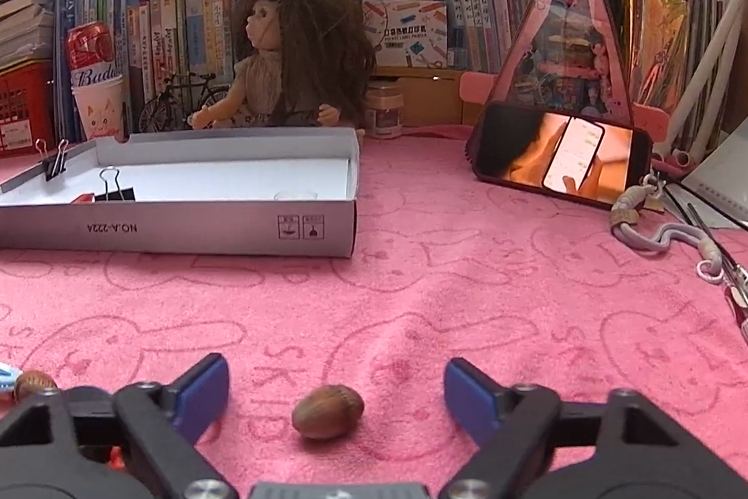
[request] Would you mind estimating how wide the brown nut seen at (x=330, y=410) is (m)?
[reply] 0.023 m
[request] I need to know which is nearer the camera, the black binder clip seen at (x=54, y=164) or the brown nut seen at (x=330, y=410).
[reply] The brown nut
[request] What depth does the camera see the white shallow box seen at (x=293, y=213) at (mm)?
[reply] 253 mm
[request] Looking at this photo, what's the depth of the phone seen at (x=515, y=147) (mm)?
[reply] 393 mm
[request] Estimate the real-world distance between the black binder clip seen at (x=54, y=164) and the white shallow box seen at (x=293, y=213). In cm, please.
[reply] 29.1 cm
